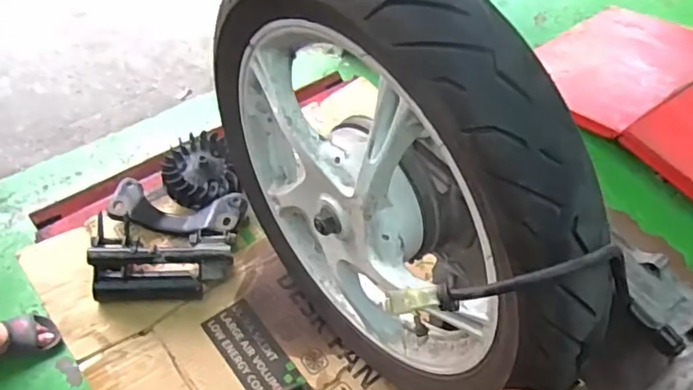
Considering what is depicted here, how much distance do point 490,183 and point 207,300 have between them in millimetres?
510

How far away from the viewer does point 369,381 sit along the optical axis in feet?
2.394

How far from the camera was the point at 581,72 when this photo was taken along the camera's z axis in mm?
2182

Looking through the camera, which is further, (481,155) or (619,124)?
(619,124)

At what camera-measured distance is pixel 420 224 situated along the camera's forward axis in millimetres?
537

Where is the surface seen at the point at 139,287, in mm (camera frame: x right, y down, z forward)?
(-278, 124, 737)

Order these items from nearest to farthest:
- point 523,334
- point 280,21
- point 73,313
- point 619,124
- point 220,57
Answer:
point 523,334
point 280,21
point 220,57
point 73,313
point 619,124

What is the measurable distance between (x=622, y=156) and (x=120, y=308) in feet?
5.460

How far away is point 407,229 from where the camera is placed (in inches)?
20.85

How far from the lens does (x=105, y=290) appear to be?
0.719 m

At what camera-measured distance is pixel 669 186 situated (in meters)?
1.809

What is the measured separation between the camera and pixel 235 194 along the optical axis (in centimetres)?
84.0

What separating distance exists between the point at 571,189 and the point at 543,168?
0.022 metres

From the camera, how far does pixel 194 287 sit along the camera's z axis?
765 millimetres

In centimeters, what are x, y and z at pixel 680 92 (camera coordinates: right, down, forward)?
(110.2, -33.4, 204.2)

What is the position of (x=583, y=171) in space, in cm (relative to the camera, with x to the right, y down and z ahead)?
(14.6, -1.3, 37.3)

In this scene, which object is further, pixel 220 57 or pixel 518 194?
pixel 220 57

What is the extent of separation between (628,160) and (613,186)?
95mm

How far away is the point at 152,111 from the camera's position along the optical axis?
2.006 m

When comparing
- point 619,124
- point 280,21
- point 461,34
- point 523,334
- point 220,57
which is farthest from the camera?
point 619,124

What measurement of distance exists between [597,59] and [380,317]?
191.9 centimetres

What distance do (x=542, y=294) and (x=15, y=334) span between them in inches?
54.49

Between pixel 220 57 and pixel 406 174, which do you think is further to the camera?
pixel 220 57
